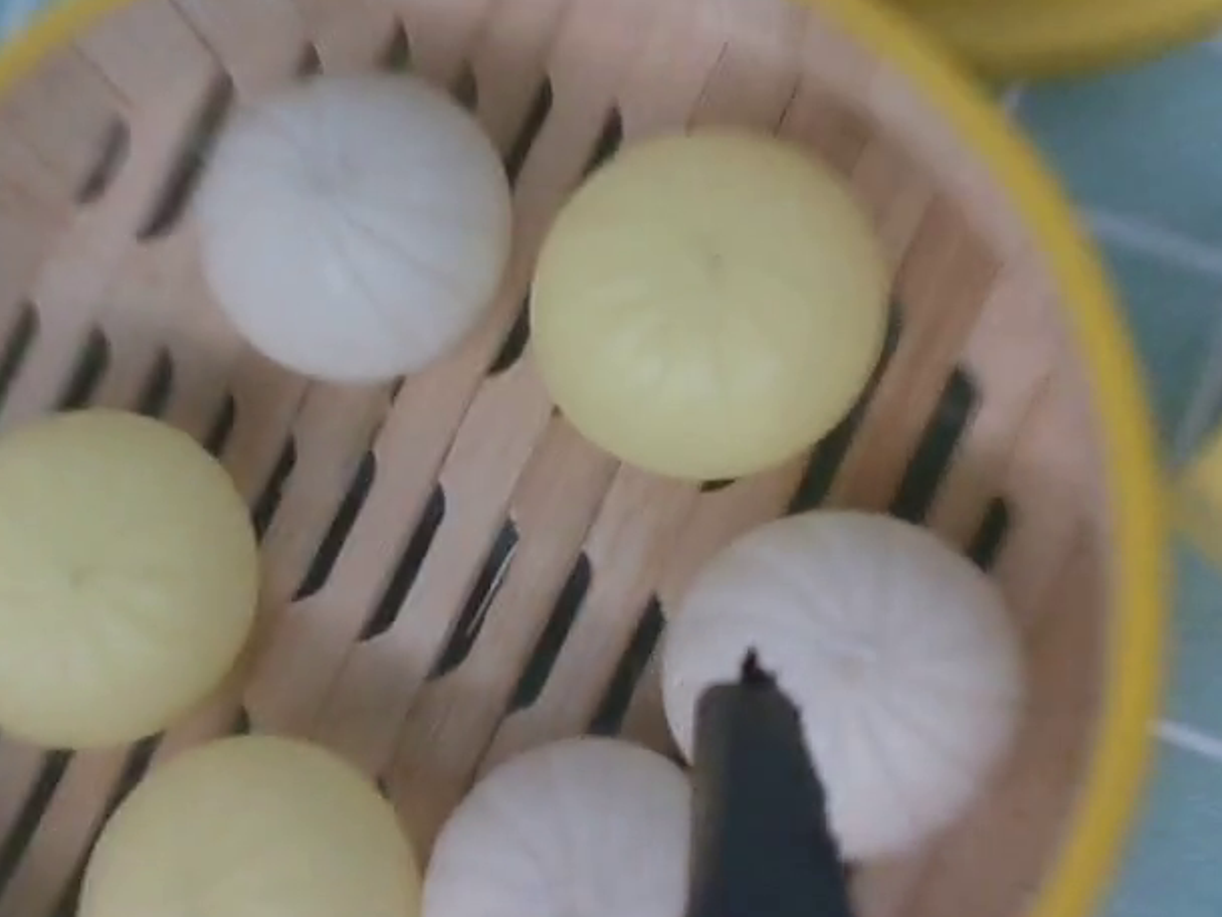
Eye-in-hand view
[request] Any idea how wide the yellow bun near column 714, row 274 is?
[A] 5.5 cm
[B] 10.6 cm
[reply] A
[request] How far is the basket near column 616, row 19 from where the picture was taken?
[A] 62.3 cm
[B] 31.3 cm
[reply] B
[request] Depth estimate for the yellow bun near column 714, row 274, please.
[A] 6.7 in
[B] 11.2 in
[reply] B
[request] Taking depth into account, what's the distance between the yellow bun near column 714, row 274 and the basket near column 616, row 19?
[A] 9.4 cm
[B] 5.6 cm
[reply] B
